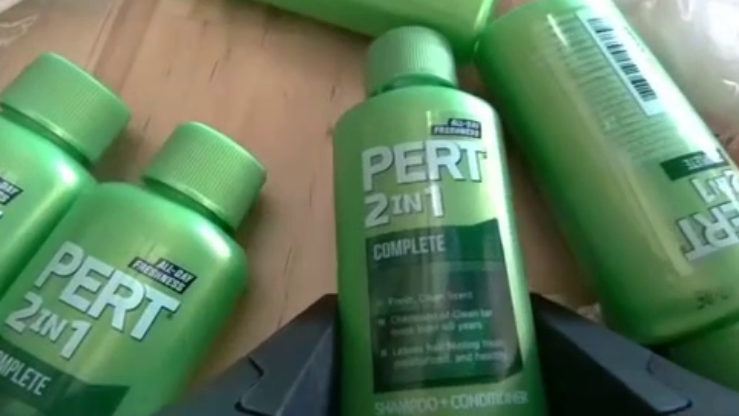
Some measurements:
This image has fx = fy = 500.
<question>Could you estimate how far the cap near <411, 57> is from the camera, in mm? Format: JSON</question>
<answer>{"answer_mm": 107}</answer>
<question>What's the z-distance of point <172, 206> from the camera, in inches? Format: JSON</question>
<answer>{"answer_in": 3.9}</answer>
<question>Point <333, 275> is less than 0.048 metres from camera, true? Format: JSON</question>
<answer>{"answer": false}</answer>
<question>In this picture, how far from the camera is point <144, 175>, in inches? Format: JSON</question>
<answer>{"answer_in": 4.0}</answer>
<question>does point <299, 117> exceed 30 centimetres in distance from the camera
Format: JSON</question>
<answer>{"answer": false}</answer>
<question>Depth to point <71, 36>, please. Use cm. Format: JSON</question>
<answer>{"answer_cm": 13.8}</answer>
